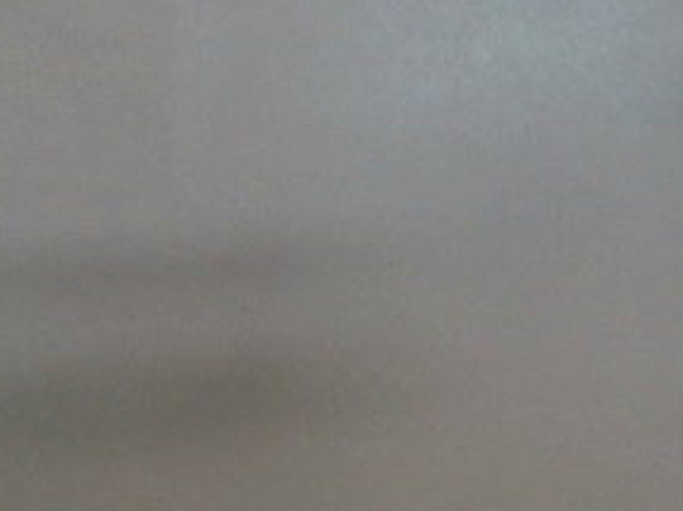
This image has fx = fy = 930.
Prompt: how far is it the surface at column 337, row 211 to the surface at column 118, row 495
[millimetres] Number only.
Response: 249

Prompt: From this vantage point, how far off is the surface at column 414, row 106, in millimetres? Number only.
Response: 601

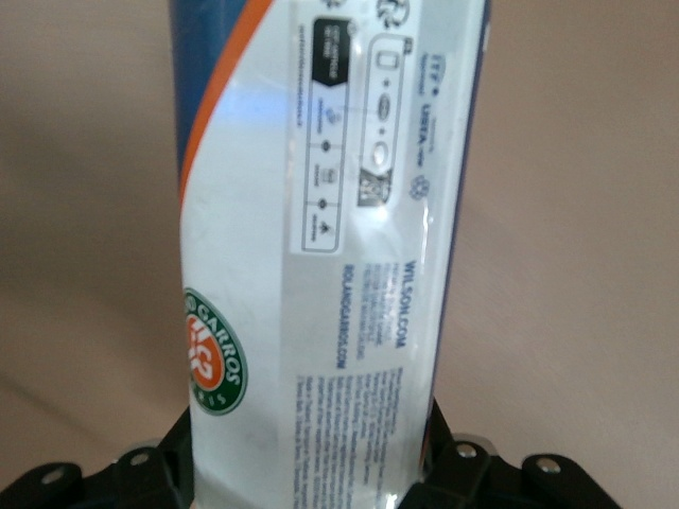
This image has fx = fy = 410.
Prompt: how far is it the surface at column 181, row 176 to the surface at column 32, row 218
[millimetres] Number only.
Response: 172

Prompt: From this vantage point, how far off is the surface at column 457, row 86, in millimetres? Number only.
Response: 84

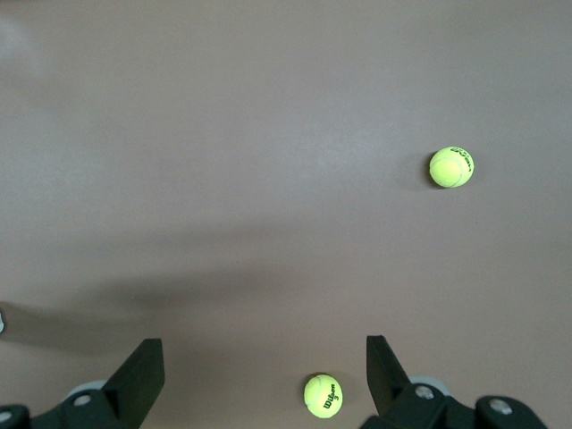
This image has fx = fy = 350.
Prompt: how far is it the surface at column 68, row 21 to the surface at column 366, row 206
[millimetres] Number only.
Response: 596

Prompt: From this vantage point, how far off is the surface at column 470, row 115, in millimetres? Number only.
Response: 595

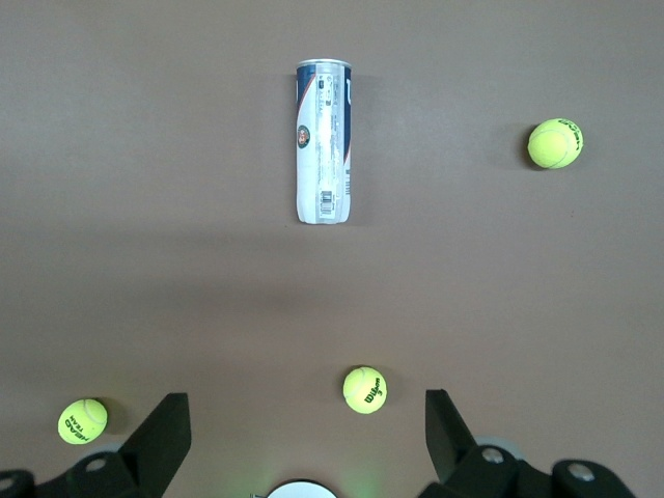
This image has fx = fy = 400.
Prompt: how far is it the surface at column 544, row 477 to the surface at column 584, row 52
[millimetres] Number only.
Response: 639

Prompt: From this vantage point, how far off is the surface at column 198, row 187, in millimetres? Number only.
Response: 604

